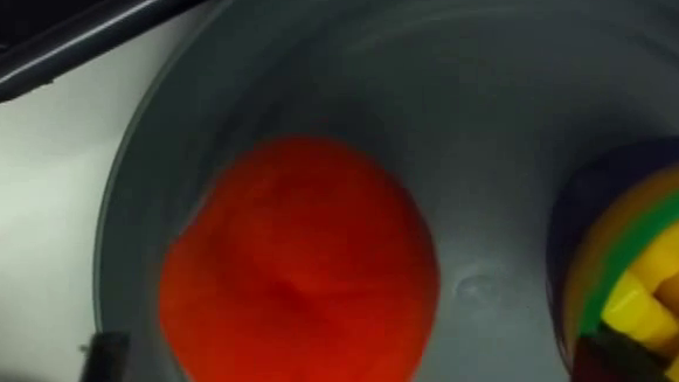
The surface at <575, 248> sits 22.0 cm from the camera.
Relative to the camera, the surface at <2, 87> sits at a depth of 26.9 cm.
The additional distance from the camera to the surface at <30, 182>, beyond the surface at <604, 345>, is 14.7 cm.
